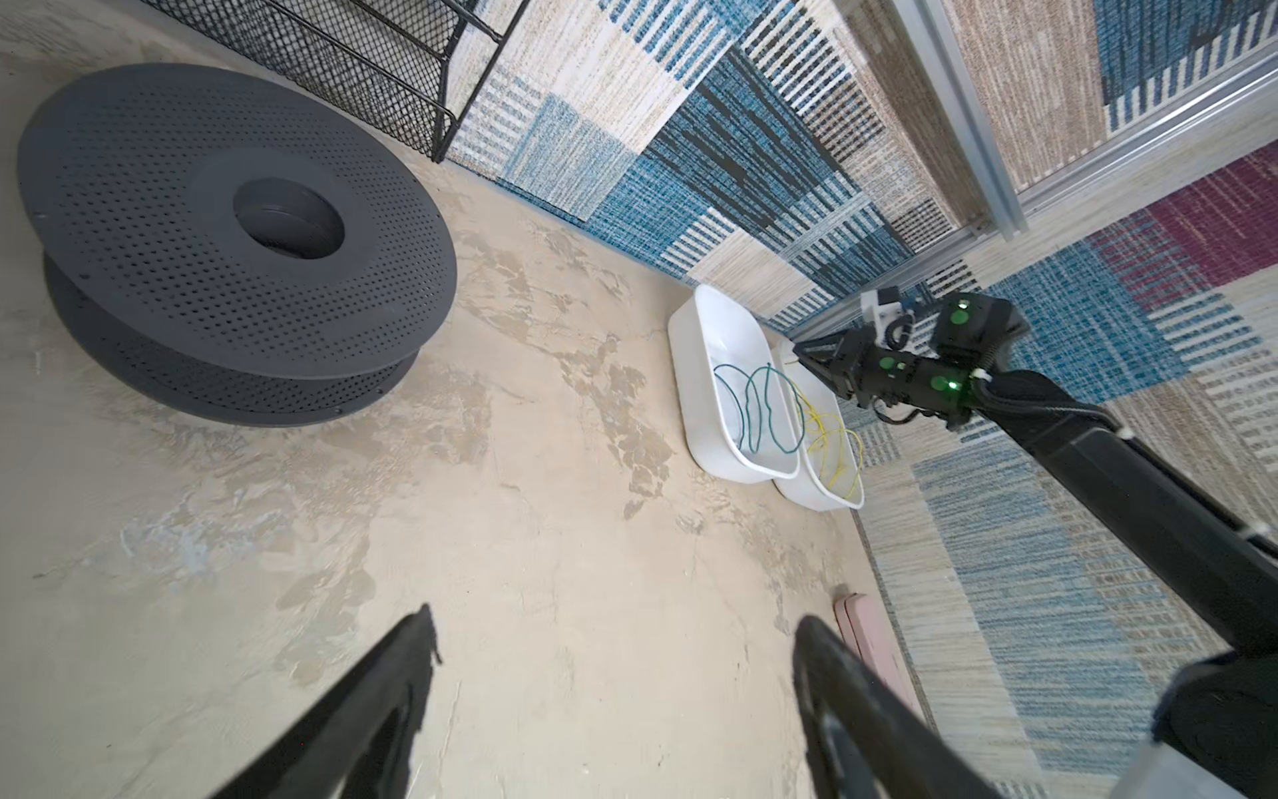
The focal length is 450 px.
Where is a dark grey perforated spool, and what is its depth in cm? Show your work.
Position in the image: (237, 228)
Edge pixels: (147, 393), (301, 95)
Span in the image = sqrt((301 - 147)^2 + (393 - 95)^2) = 335 px
Real span ≈ 20.0 cm
Distance from the camera = focal length * real span / span in the image = 450 * 20.0 / 335 = 26.9 cm
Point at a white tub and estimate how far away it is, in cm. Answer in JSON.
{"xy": [721, 317], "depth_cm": 67.0}
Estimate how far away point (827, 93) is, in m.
0.52
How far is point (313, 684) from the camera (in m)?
0.24
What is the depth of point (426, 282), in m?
0.31
